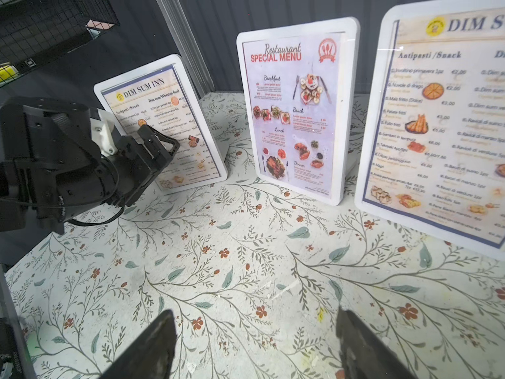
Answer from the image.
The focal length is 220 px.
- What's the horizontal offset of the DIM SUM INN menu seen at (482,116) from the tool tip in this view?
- 0.20 m right.
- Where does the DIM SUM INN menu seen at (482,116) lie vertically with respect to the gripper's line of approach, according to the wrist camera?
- 0.06 m up.
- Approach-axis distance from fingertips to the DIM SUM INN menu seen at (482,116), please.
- ~0.15 m.
